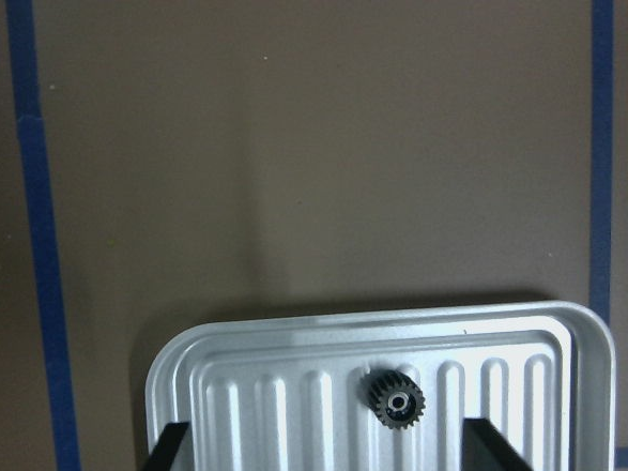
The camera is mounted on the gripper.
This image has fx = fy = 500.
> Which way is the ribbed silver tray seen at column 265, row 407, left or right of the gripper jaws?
Should be left.
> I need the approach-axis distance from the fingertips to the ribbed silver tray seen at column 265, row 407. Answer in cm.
Roughly 5.3 centimeters ahead of the tips.
